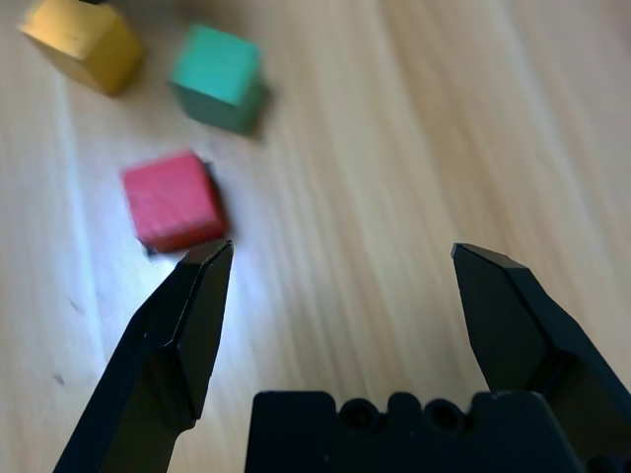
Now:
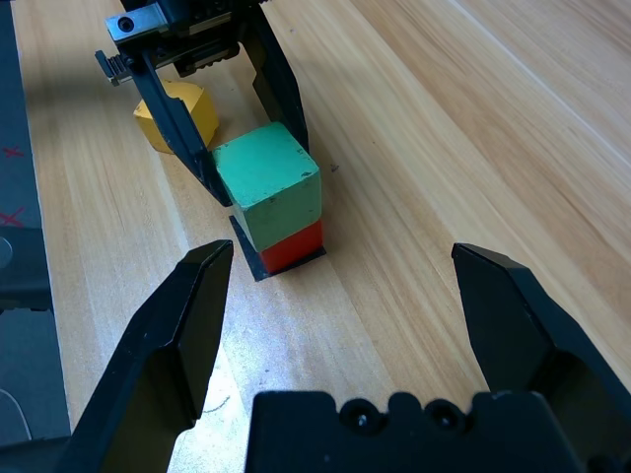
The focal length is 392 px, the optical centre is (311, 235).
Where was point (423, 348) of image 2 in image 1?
[301, 365]
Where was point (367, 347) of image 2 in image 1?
[245, 353]
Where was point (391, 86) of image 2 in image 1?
[362, 44]
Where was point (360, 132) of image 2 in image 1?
[308, 99]
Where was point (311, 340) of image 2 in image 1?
hidden
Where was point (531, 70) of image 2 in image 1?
[529, 60]
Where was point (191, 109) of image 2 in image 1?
[100, 37]
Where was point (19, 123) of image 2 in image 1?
out of view
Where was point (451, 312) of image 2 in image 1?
[339, 334]
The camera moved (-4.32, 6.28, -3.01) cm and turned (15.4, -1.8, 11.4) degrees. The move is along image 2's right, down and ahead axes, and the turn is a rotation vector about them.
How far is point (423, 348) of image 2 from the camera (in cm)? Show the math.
Same point in image 1: (301, 365)
Lens distortion: small
With the camera's turn undone = (301, 365) rotated by (-15.4, 1.8, -11.4) degrees = (354, 494)
Parallax in y = 494 − 348 = 146 px
Pixels from centre = 494 − 235 = 259 px
Depth = (focal length × move down − pixels from centre × move ahead) ÷ parallax = (392 × 6.28 − 259 × (-3.01)) ÷ 146 = (2461.76 − (-779.59)) ÷ 146 = 3241.35 ÷ 146 = 22.2 cm
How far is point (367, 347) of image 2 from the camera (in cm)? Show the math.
Same point in image 1: (245, 353)
Lens distortion: small
With the camera's turn undone = (245, 353) rotated by (-15.4, 1.8, -11.4) degrees = (289, 492)
Parallax in y = 492 − 347 = 145 px
Pixels from centre = 492 − 235 = 257 px
Depth = (focal length × move down − pixels from centre × move ahead) ÷ parallax = (392 × 6.28 − 257 × (-3.01)) ÷ 145 = (2461.76 − (-773.57)) ÷ 145 = 3235.33 ÷ 145 = 22.3 cm
